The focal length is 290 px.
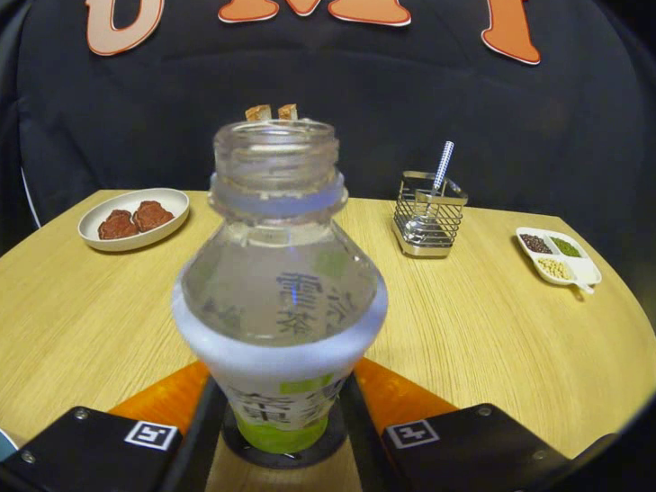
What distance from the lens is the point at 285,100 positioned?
18.87 inches

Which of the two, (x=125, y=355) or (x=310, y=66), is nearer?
(x=125, y=355)

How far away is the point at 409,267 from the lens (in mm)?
384

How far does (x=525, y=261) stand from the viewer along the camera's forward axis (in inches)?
15.46

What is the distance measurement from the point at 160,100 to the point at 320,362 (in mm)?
670

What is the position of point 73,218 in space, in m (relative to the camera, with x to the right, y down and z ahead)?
(-0.570, -0.069, 0.481)

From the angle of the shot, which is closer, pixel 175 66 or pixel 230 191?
pixel 230 191

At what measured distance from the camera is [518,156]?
1.636 feet

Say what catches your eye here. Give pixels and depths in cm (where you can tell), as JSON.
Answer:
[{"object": "coaster", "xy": [320, 445], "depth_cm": 15.7}, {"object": "wooden table", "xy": [61, 324], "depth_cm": 23.0}, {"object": "wire holder", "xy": [429, 218]}, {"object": "divided dish", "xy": [558, 255]}, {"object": "bottle", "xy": [278, 298], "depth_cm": 7.1}]

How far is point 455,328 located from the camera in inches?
11.19

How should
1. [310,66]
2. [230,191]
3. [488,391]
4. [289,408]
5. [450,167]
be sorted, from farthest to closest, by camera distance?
[450,167] > [310,66] > [488,391] > [289,408] > [230,191]

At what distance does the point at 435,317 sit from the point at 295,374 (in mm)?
266

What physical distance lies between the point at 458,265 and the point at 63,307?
0.54 meters

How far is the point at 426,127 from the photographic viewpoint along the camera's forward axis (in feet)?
1.61

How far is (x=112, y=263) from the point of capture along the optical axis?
0.35 m

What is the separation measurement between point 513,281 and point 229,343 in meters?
0.40

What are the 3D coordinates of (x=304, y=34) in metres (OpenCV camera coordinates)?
(-0.023, -0.429, 0.392)

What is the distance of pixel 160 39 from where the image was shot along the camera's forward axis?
38.9cm
